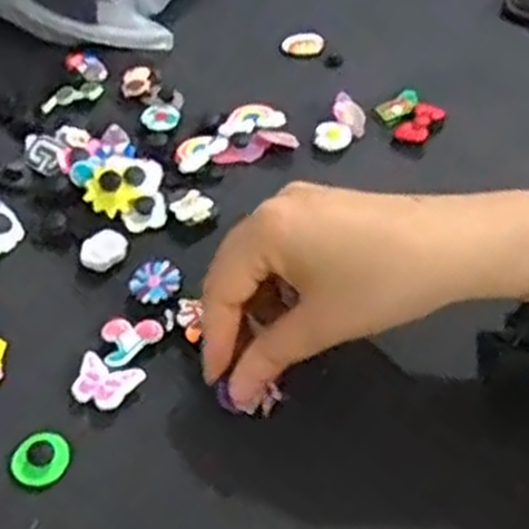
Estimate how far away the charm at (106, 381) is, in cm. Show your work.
Edges: (81, 357), (144, 381)
Actual span ~ 3.0 cm
Span in pixels = sqrt((144 - 81)**2 + (381 - 357)**2) = 67 px
Focal length ~ 870 px
Distance from the camera = focal length * actual span / span in pixels = 870 * 3.0 / 67 = 39.0 cm
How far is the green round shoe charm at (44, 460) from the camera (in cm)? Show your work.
Edges: (9, 460), (72, 460)
Actual span ~ 2.7 cm
Span in pixels = 72 - 9 = 63 px
Distance from the camera = focal length * actual span / span in pixels = 870 * 2.7 / 63 = 37.3 cm
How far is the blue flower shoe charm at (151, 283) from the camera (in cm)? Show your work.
Edges: (127, 284), (182, 284)
Actual span ~ 2.7 cm
Span in pixels = 182 - 127 = 55 px
Distance from the camera = focal length * actual span / span in pixels = 870 * 2.7 / 55 = 42.7 cm
